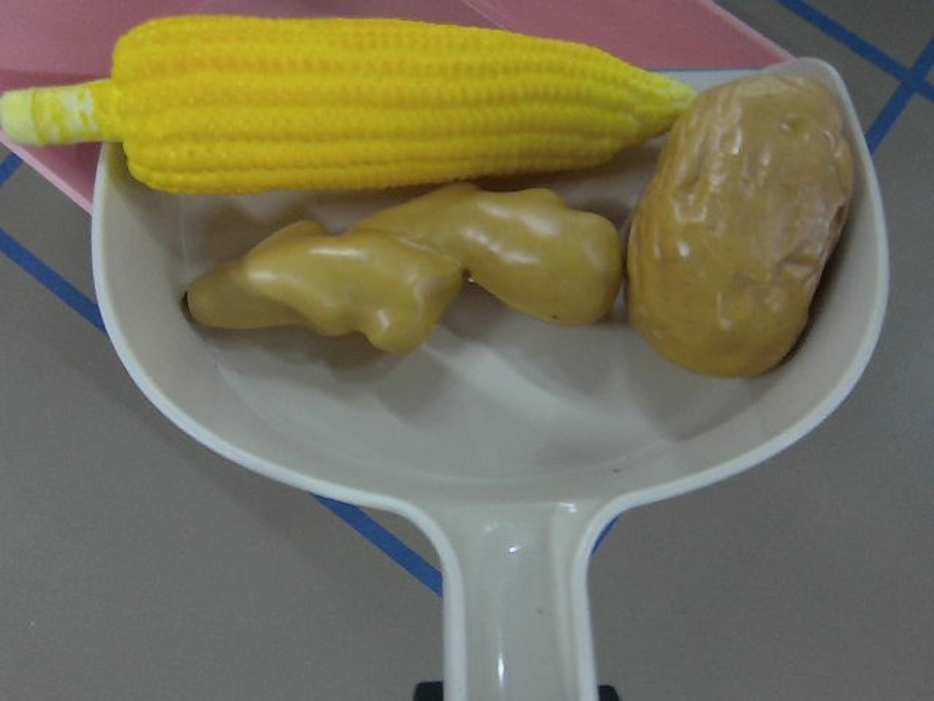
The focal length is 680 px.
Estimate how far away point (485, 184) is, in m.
0.201
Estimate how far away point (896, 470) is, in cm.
36.5
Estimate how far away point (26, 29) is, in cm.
33.1
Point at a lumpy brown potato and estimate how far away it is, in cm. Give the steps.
Location: (737, 222)
Endpoints: (684, 365), (793, 76)
Size in the image = √((793 - 684)² + (365 - 76)²) = 309 px
Real size ≈ 8.0 cm
Distance from the camera = focal length · real size / size in the image = 680 · 8.0 / 309 = 17.6 cm
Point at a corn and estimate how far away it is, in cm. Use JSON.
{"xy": [219, 102], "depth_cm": 16.8}
